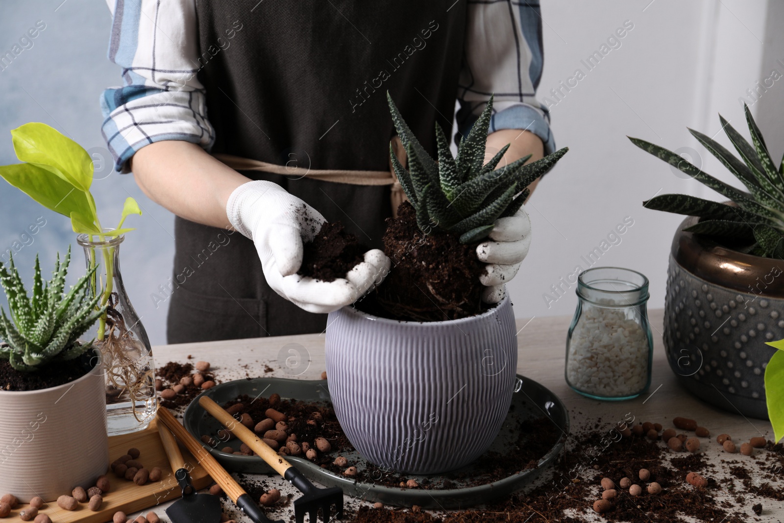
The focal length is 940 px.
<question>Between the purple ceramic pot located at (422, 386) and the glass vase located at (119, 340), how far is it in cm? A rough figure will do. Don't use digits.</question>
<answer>thirty centimetres</answer>
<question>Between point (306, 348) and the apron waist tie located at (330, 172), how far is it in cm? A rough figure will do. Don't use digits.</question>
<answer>twenty-two centimetres</answer>
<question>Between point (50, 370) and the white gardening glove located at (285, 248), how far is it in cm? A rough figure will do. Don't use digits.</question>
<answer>twenty-one centimetres</answer>
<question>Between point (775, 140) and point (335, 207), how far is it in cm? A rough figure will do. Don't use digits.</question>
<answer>seventy-four centimetres</answer>
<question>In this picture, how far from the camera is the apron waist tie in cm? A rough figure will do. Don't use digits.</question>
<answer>one hundred eleven centimetres</answer>
